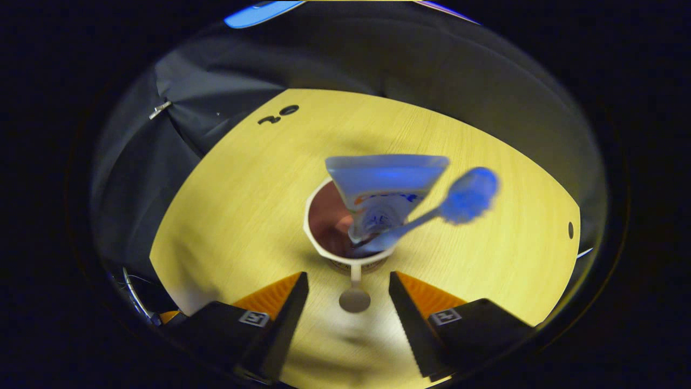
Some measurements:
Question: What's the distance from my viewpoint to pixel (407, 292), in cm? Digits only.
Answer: 10.1

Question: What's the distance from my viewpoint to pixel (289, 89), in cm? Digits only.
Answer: 45.4

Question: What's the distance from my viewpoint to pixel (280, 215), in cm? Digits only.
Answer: 25.2

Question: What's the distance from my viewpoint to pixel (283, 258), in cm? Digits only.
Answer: 22.1

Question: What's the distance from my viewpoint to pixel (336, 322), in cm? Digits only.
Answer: 17.1

